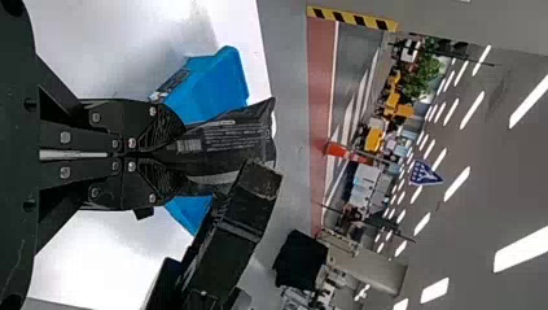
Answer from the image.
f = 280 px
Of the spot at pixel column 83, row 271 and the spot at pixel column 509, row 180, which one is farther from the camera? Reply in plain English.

That's the spot at pixel column 509, row 180.

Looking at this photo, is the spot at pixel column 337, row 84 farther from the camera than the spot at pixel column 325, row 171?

No

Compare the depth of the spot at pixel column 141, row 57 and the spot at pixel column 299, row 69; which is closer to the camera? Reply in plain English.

The closer one is the spot at pixel column 141, row 57.

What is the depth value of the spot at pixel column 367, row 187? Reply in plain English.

The depth is 8.80 m.

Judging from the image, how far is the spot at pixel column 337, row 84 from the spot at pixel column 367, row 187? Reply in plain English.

Estimated: 5.24 m.

